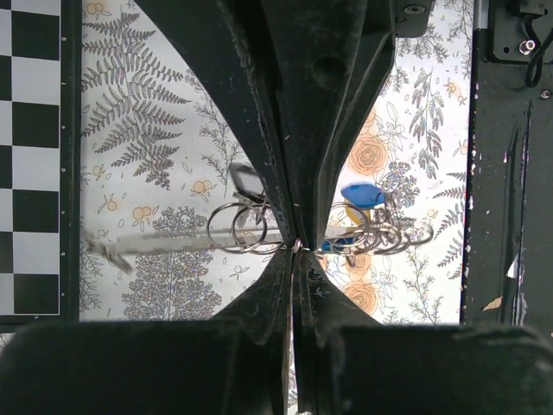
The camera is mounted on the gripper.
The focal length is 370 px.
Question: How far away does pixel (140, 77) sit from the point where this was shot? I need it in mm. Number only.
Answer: 341

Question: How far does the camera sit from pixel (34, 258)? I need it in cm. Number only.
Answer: 32.7

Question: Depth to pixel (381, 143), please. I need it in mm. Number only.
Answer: 362

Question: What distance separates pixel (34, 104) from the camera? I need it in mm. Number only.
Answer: 317

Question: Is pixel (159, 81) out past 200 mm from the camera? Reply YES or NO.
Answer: YES

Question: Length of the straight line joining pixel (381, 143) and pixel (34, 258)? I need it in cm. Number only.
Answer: 32.8

